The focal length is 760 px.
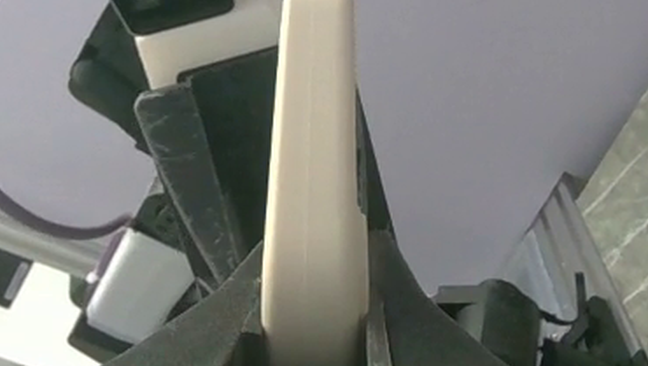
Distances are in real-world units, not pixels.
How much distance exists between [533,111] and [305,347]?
2.311 ft

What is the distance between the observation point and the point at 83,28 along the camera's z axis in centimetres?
76.3

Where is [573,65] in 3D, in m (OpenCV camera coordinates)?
(0.249, -0.117, 0.740)

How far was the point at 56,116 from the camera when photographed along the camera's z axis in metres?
0.81

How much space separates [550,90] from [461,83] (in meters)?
0.09

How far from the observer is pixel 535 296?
0.75 metres

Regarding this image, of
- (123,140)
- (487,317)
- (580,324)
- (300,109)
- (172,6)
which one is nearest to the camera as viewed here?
(300,109)

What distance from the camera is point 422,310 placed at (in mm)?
98

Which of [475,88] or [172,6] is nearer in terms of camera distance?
[172,6]

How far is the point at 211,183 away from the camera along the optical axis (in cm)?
26.9

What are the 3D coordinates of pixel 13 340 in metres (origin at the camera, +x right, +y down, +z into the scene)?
(-1.333, 0.674, 3.359)

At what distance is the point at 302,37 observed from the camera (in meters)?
0.13

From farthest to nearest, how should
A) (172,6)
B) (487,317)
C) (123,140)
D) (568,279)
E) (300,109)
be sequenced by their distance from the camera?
1. (123,140)
2. (568,279)
3. (487,317)
4. (172,6)
5. (300,109)

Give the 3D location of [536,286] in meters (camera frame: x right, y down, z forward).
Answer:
(0.214, 0.103, 0.756)

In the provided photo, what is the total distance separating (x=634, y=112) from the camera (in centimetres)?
70.7

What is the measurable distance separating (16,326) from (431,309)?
3.64 m

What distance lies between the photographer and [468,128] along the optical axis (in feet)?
2.56

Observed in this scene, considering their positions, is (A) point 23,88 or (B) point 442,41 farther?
(A) point 23,88

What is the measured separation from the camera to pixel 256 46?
287 mm

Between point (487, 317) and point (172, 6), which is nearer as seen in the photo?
point (172, 6)

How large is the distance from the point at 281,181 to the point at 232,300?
1.9 cm

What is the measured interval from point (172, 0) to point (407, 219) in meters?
0.59

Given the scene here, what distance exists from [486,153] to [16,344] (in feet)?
10.02
